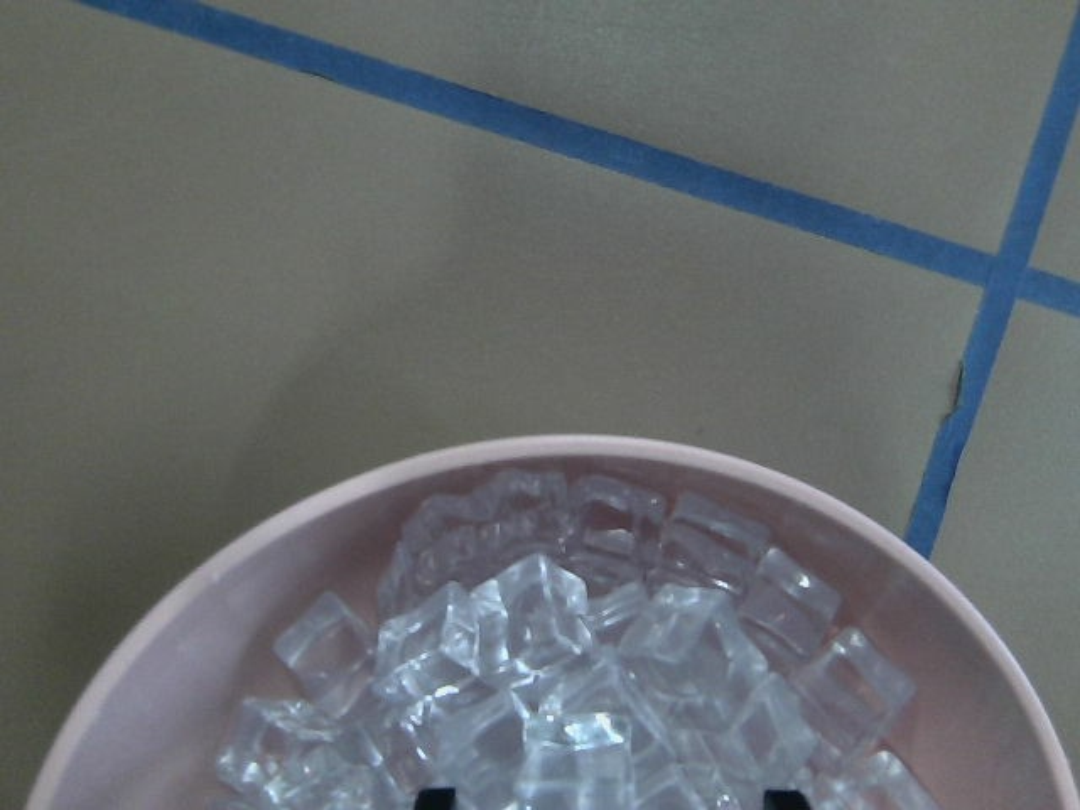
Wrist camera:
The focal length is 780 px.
the ice near (788, 608) aperture needed: 2.1 cm.
